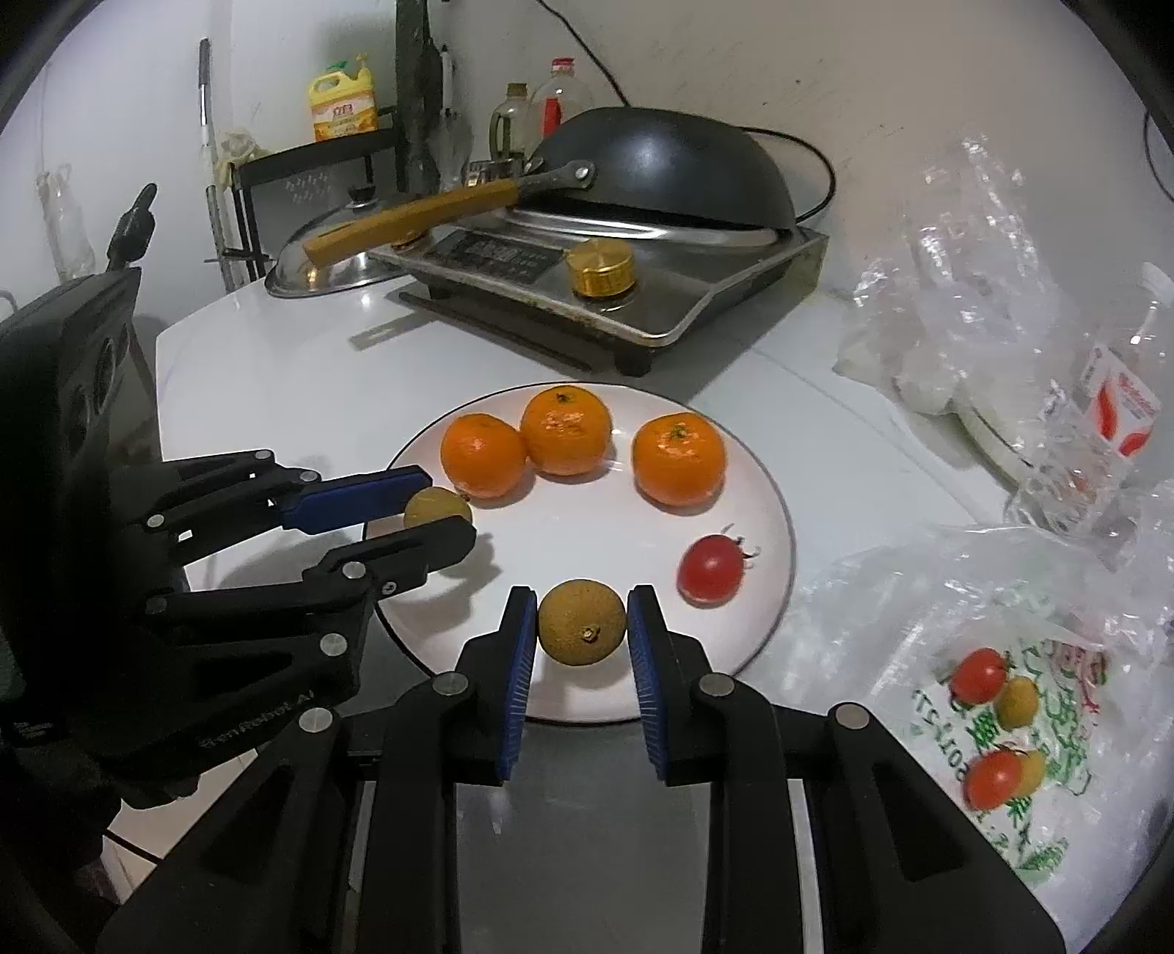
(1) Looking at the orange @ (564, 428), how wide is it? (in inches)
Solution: 1.7 inches
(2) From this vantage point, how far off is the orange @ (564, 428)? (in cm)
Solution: 20.0 centimeters
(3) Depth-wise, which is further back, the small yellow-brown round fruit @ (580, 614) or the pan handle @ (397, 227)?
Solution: the pan handle
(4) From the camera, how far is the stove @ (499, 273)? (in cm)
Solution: 27.7 centimeters
